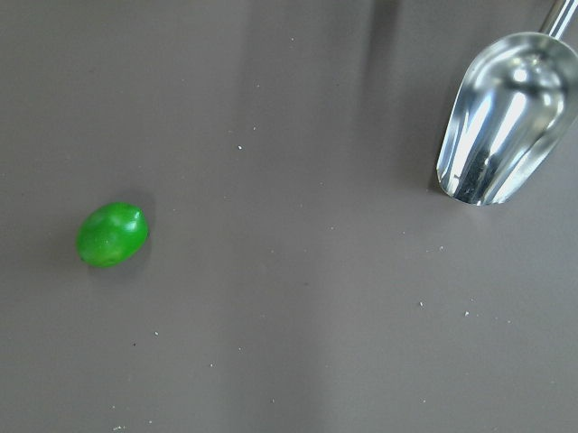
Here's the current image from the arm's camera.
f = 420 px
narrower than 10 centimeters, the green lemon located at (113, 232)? yes
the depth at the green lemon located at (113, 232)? Somewhere near 37 centimeters.
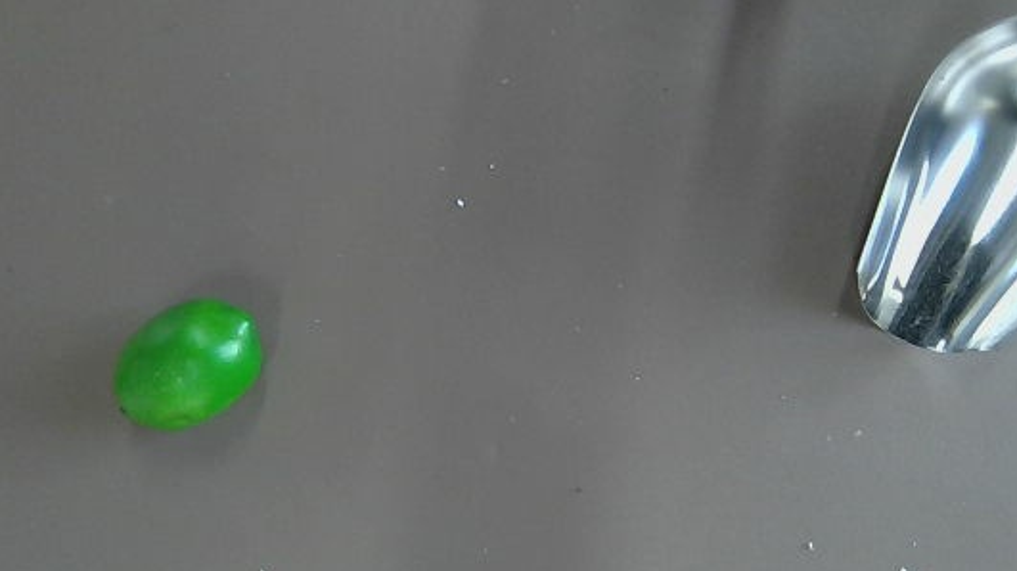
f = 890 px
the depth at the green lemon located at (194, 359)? Somewhere near 39 centimeters.
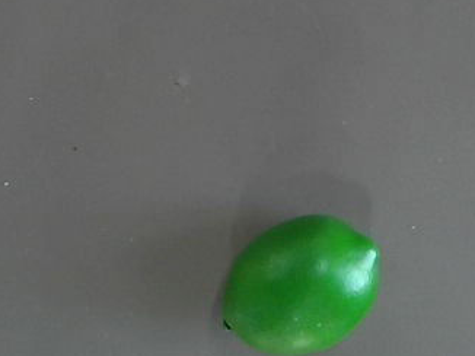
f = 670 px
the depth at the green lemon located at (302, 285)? Somewhere near 28 centimeters.
